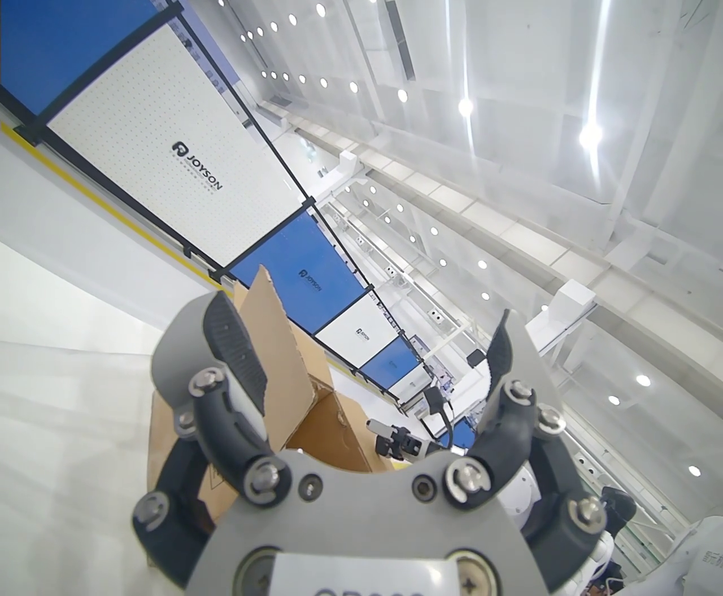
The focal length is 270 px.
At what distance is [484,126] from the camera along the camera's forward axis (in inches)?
216.49

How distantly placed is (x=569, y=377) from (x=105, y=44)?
1002.1 centimetres

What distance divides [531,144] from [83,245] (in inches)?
258.88

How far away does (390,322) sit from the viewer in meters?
4.309

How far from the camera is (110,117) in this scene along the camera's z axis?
1.523 m

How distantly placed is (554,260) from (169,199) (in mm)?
6489

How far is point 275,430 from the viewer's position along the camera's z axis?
257mm

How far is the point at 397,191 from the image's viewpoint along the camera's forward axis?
8203mm

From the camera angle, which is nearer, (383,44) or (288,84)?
(383,44)

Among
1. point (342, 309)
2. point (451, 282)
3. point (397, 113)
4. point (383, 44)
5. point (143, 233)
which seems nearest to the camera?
point (143, 233)

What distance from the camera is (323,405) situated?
59.9 cm

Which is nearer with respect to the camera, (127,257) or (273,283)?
(127,257)

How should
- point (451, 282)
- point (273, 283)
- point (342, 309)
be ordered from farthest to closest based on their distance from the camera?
1. point (451, 282)
2. point (342, 309)
3. point (273, 283)

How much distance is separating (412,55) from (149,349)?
7.337 m

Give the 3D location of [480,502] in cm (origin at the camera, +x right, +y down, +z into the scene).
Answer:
(2.3, 4.2, 5.3)

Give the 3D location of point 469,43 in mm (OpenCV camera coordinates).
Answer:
(1805, -4591, 4543)

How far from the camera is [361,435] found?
1.819 ft

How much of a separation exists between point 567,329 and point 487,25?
574.4cm

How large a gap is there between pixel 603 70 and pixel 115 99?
18.687ft

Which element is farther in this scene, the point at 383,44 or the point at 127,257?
the point at 383,44

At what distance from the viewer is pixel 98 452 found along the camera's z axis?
28.4 cm

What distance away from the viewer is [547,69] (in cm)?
400.2

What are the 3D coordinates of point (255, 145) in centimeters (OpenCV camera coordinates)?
(-86.3, -118.0, 202.6)
